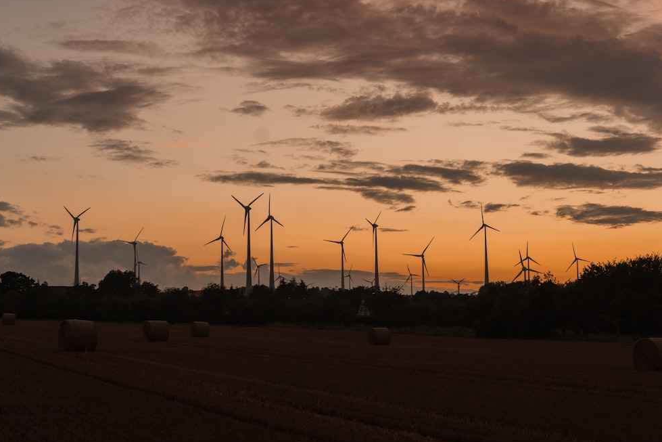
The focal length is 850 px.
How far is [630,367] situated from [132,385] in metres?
25.8

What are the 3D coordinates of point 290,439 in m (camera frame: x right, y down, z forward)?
(-0.85, 4.59, 17.87)

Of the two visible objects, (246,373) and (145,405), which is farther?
(246,373)

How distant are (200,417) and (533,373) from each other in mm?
18521

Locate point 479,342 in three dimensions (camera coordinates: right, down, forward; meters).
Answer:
(12.64, 10.35, 72.24)

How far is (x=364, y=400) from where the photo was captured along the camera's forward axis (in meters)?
24.2

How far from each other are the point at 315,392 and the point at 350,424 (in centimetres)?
640

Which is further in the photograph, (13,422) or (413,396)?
(413,396)

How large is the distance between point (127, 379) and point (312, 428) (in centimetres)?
1193

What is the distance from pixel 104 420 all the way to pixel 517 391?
539 inches

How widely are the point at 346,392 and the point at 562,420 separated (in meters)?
7.57

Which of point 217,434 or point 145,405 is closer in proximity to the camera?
point 217,434

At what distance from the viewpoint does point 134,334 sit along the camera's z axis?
7581 centimetres

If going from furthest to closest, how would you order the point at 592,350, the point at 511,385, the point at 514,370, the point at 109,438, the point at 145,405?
the point at 592,350 > the point at 514,370 > the point at 511,385 > the point at 145,405 > the point at 109,438

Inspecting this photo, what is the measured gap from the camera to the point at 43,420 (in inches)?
798

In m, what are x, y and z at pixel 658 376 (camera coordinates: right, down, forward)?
(13.83, 6.56, 35.83)

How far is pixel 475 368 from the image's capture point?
122 feet

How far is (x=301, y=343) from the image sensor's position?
6193cm

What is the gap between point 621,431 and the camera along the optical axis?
767 inches

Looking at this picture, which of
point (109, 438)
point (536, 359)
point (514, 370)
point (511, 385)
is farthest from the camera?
point (536, 359)

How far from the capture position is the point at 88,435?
1811 centimetres

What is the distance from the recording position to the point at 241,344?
191 ft

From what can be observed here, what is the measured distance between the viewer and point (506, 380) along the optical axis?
32.0 metres
